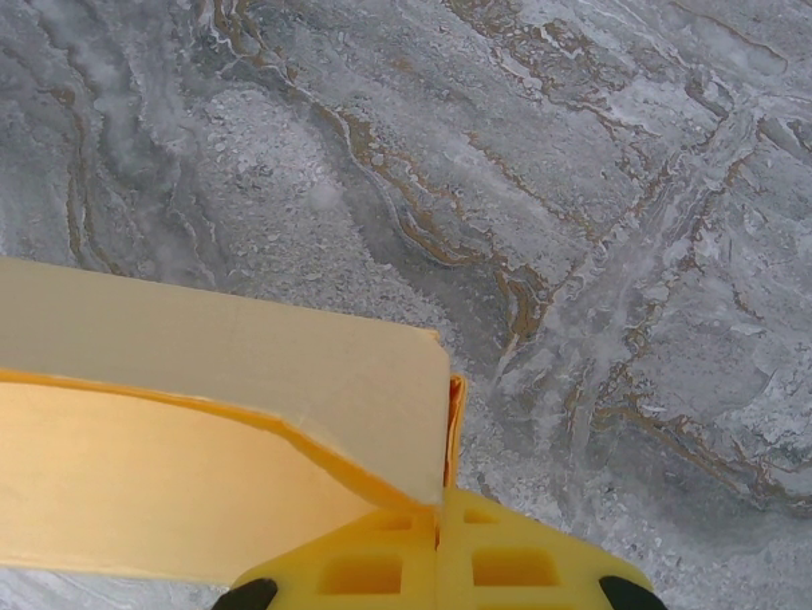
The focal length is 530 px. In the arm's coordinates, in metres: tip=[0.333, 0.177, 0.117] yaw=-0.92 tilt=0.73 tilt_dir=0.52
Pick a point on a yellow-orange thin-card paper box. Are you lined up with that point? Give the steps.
Yellow-orange thin-card paper box: pixel (192, 435)
Going straight down, the gripper lands at: (402, 496)
Gap right in the picture: about -0.040 m
Gap up in the picture: about 0.014 m
Picture right, in the arm's axes = (cos(yaw), sin(yaw)) = (cos(-0.92), sin(-0.92)) = (0.606, -0.796)
Picture up, in the arm's axes = (-sin(yaw), cos(yaw)) = (0.796, 0.606)
Move = gap right * picture right + gap up * picture up = -0.040 * (0.606, -0.796) + 0.014 * (0.796, 0.606) = (-0.013, 0.040) m
Goal = tip + move = (0.333, 0.177) + (-0.013, 0.040) = (0.320, 0.217) m
Length of the move = sqrt((-0.013)^2 + 0.040^2) = 0.042 m
Lined up (within 0.02 m)? 0.042 >= 0.02, so no
